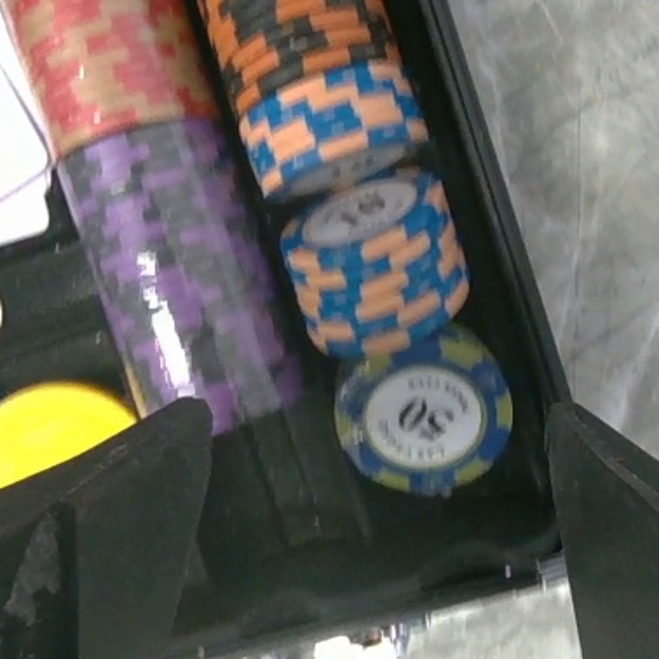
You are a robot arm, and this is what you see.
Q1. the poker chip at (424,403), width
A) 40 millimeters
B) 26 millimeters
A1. A)

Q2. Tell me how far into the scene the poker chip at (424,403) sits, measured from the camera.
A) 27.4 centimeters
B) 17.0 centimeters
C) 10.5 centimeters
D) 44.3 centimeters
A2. B)

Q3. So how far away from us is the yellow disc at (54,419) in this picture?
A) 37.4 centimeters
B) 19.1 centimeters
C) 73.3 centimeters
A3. B)

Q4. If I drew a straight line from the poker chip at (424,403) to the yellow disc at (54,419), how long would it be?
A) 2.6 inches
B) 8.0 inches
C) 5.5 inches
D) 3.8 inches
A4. D)

